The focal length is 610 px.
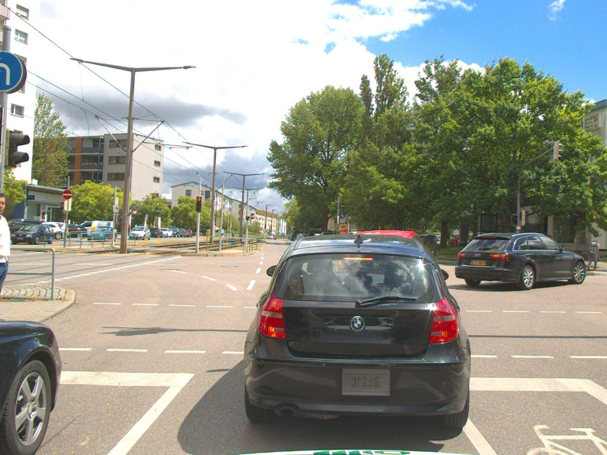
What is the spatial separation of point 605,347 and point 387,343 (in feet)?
16.7

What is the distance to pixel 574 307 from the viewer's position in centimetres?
1193

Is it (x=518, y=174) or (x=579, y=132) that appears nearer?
(x=518, y=174)

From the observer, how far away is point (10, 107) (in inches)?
2815

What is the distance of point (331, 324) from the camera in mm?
4098

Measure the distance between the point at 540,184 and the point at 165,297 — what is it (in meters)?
34.0

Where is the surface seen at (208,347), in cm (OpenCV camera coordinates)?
(-118, 142, 769)

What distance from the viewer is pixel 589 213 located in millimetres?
38087

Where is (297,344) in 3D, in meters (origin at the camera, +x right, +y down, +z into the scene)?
(-0.04, 0.75, 4.12)

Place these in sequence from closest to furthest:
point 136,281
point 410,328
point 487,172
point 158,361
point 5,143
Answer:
point 410,328
point 158,361
point 136,281
point 487,172
point 5,143

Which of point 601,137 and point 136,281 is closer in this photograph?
point 136,281

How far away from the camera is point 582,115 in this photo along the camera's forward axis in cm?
3582

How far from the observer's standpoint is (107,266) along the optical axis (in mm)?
23307

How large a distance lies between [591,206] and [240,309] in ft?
95.5

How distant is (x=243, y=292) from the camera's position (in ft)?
45.8

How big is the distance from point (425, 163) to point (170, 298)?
3514 centimetres

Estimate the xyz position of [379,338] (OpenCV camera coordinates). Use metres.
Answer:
(0.50, 0.70, 4.06)

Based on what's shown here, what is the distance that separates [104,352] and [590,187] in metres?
34.5

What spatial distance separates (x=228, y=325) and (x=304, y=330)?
528 cm

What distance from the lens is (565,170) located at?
3474 centimetres

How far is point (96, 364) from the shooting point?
6.88m

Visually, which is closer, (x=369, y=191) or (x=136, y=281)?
(x=136, y=281)

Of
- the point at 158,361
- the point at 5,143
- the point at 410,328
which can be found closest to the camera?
the point at 410,328
